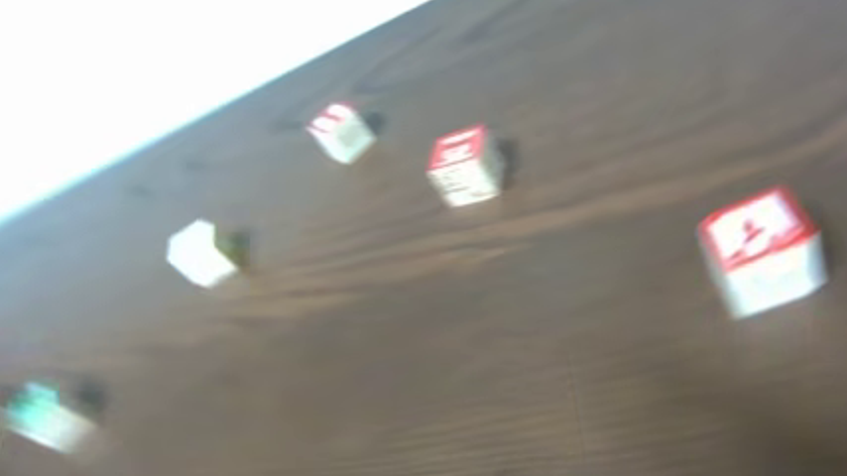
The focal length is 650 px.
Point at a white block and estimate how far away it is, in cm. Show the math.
Position in the image: (465, 167)
Endpoints: (431, 179), (499, 156)
Apparent size = sqrt((499 - 431)^2 + (179 - 156)^2) = 72 px
Real size: about 4.1 cm
Depth = focal length * real size / apparent size = 650 * 4.1 / 72 = 37.0 cm
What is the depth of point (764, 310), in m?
0.25
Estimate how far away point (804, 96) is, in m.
0.30
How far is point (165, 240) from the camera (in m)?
0.55
